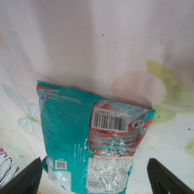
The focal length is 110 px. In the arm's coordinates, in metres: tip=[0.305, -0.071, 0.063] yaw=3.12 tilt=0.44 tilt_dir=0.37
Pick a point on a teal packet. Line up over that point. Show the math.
Teal packet: pixel (88, 134)
Going straight down, the gripper lands at: (99, 149)
Gap right in the image ≈ -0.013 m
Gap up in the image ≈ 0.013 m
Image right, in the arm's axes = (cos(yaw), sin(yaw)) = (cos(3.12), sin(3.12)) = (-1.000, 0.022)
Image up, in the arm's axes = (-sin(yaw), cos(yaw)) = (-0.022, -1.000)
Move = gap right × image right + gap up × image up = -0.013 × (-1.000, 0.022) + 0.013 × (-0.022, -1.000) = (0.013, -0.013) m
Target = tip + move = (0.305, -0.071) + (0.013, -0.013) = (0.318, -0.084) m
Length of the move = √(0.013² + (-0.013)²) = 0.018 m
Already lined up (within 0.02 m)? 0.018 < 0.02, so yes
